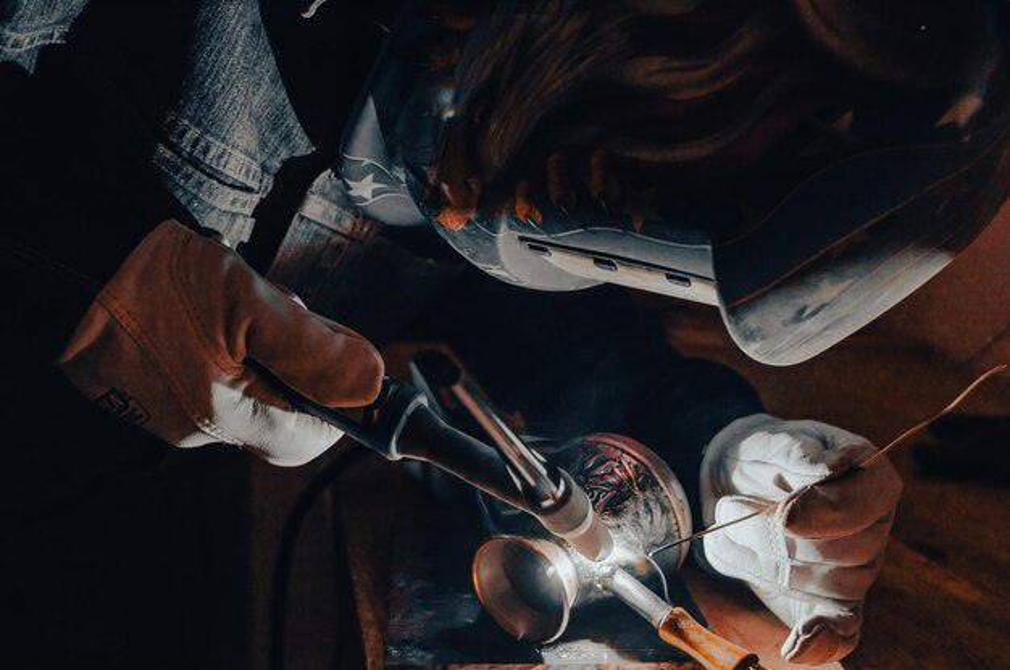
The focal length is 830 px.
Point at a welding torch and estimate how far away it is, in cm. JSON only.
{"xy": [471, 459], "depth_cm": 45.4}
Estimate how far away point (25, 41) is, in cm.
50.8
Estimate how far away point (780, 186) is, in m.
0.386
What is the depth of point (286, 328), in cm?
48.8
